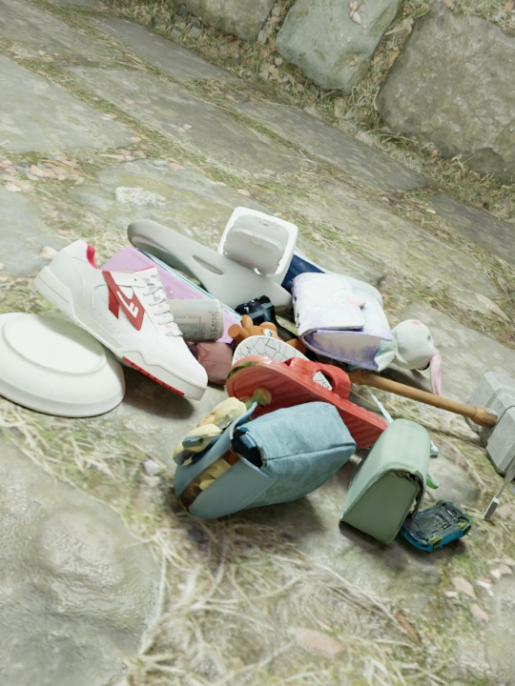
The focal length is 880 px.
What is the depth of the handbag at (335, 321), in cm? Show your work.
Opposite edges: (295, 323), (389, 323)
True size across the view ≈ 13.1 cm
Size in pixels = 389 - 295 = 94 px
Distance from the camera = focal length · true size / size in pixels = 880 · 13.1 / 94 = 122.6 cm
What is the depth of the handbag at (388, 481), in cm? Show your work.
Opposite edges: (425, 429), (355, 528)
True size across the view ≈ 13.6 cm
Size in pixels = √((425 - 355)² + (528 - 429)²) = 121 px
Distance from the camera = focal length · true size / size in pixels = 880 · 13.6 / 121 = 98.9 cm
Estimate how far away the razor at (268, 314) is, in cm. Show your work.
Opposite edges: (246, 301), (318, 360)
True size across the view ≈ 13.1 cm
Size in pixels = √((318 - 246)² + (360 - 301)²) = 93 px
Distance from the camera = focal length · true size / size in pixels = 880 · 13.1 / 93 = 124.0 cm
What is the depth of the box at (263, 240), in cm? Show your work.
Opposite edges: (224, 228), (291, 259)
True size across the view ≈ 10.8 cm
Size in pixels = √((291 - 224)² + (259 - 228)²) = 74 px
Distance from the camera = focal length · true size / size in pixels = 880 · 10.8 / 74 = 128.4 cm
